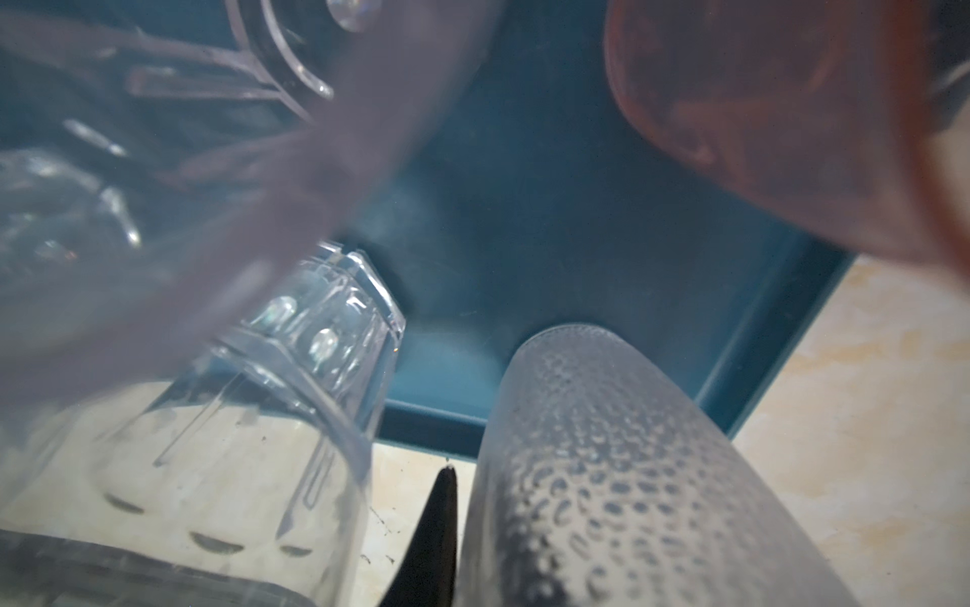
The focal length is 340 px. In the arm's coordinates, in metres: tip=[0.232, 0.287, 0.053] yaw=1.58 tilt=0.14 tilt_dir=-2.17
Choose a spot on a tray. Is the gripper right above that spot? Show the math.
Tray: at (524, 210)
Where the gripper would land: (479, 388)
Gap right in the picture: about 0.014 m
Gap up in the picture: about 0.064 m
Picture right, in the arm's axes = (cos(yaw), sin(yaw)) = (cos(1.58), sin(1.58)) = (-0.009, 1.000)
Picture up, in the arm's axes = (-sin(yaw), cos(yaw)) = (-1.000, -0.009)
Move = gap right * picture right + gap up * picture up = 0.014 * (-0.009, 1.000) + 0.064 * (-1.000, -0.009) = (-0.064, 0.013) m
Goal = tip + move = (0.232, 0.287) + (-0.064, 0.013) = (0.168, 0.300) m
Distance to move = sqrt((-0.064)^2 + 0.013^2) = 0.065 m
Lined up (within 0.02 m)? 0.065 >= 0.02, so no
